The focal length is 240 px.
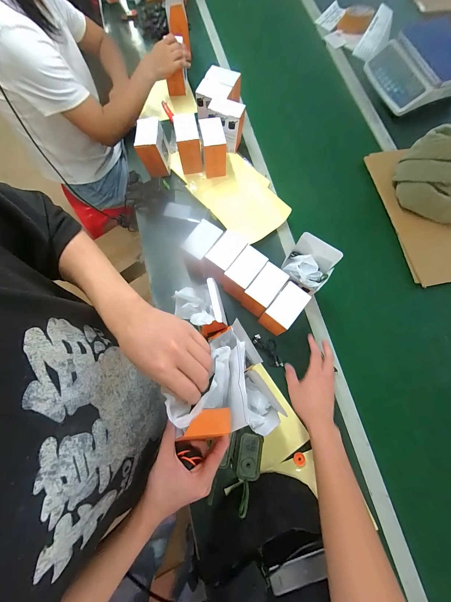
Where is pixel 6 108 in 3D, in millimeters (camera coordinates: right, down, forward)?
(-624, -549, 682)

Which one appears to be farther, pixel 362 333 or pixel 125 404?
pixel 362 333

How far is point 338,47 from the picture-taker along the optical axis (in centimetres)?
100.1

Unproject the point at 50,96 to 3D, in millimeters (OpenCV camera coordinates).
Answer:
(-464, -543, 635)

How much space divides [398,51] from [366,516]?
51.98 inches

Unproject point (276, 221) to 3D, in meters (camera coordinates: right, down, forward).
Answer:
(0.149, -0.233, 0.704)

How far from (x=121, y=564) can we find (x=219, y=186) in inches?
31.26

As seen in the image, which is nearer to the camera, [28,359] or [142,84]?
[28,359]

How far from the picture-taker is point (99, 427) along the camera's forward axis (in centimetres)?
23.3

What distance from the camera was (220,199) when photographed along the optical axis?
721 millimetres

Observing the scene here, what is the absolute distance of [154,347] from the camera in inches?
9.42

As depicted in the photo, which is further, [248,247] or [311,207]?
[311,207]

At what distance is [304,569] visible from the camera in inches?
18.54

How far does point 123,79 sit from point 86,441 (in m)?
1.05

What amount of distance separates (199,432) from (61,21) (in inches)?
46.04

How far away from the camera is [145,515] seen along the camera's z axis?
0.949 feet

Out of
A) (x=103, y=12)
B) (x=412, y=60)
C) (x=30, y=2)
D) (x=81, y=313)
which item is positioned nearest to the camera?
(x=81, y=313)

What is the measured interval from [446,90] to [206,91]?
2.571ft

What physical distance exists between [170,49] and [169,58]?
0.082 ft

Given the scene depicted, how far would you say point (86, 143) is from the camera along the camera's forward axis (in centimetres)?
81.1

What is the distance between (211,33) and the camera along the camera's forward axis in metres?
1.03

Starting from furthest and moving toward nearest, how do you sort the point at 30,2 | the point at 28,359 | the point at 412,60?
the point at 412,60
the point at 30,2
the point at 28,359

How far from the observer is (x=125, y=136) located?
0.79 m
